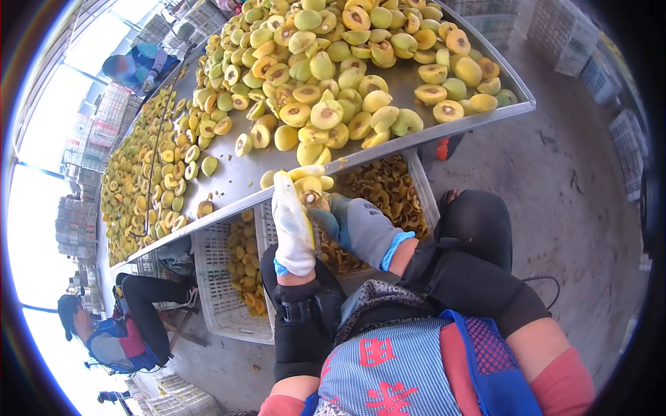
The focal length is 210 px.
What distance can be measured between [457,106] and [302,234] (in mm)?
355

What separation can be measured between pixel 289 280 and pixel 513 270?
80.3 cm

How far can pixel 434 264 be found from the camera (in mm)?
243

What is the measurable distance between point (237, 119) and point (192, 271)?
2.300 ft

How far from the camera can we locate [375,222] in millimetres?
294

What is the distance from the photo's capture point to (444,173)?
716 millimetres

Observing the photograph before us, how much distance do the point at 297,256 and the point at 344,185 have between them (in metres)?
0.434

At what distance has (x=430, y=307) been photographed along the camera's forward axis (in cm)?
31.5

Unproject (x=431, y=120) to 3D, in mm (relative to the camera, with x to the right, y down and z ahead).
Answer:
(210, -179, 394)

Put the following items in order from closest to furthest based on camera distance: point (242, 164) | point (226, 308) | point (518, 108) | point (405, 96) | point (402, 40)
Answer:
point (518, 108) < point (402, 40) < point (405, 96) < point (242, 164) < point (226, 308)

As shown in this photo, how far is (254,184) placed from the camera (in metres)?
0.482

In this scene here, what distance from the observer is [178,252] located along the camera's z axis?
27.79 inches

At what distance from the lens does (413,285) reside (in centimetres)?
25.2

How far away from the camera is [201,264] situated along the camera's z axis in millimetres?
698

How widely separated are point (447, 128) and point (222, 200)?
0.541 m

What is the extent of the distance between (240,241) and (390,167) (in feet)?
2.160

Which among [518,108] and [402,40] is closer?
[518,108]

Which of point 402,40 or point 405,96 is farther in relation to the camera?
point 405,96

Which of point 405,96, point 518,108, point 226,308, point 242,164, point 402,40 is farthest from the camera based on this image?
point 226,308

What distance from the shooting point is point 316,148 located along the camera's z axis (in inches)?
15.90

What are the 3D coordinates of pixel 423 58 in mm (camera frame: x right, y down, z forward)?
(205, -327, 363)

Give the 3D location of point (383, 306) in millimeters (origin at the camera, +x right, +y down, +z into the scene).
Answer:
(94, 186, 352)

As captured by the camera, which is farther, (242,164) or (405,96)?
(242,164)
